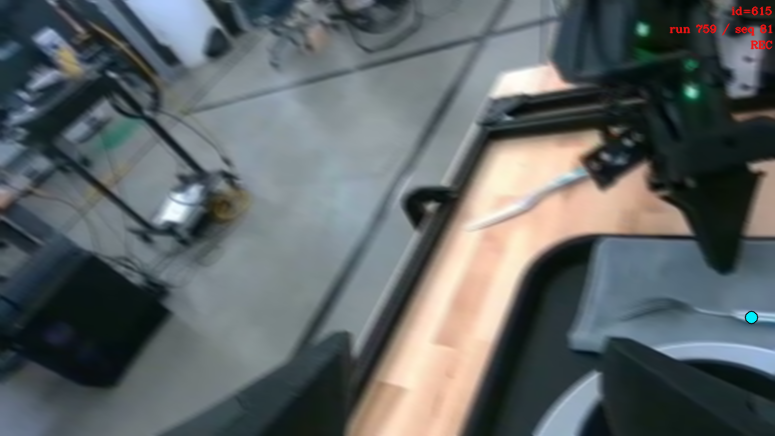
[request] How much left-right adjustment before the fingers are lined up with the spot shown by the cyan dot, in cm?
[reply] Around 24.0cm right.
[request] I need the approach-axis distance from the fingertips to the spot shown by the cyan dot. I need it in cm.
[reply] The spot shown by the cyan dot is 24.7cm ahead.
